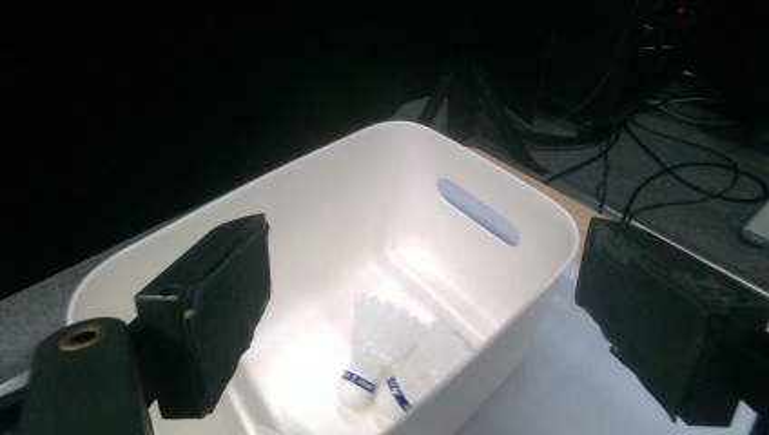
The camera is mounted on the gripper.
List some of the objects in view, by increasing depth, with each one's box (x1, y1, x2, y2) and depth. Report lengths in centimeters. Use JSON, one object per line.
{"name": "white shuttlecock", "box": [375, 319, 470, 424], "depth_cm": 32.8}
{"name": "white shuttlecock", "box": [339, 295, 424, 411], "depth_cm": 34.5}
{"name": "white plastic bin", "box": [67, 121, 579, 435], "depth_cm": 36.8}
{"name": "black cable", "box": [595, 143, 609, 214], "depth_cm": 134.8}
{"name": "black cable", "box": [517, 129, 608, 149], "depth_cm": 151.3}

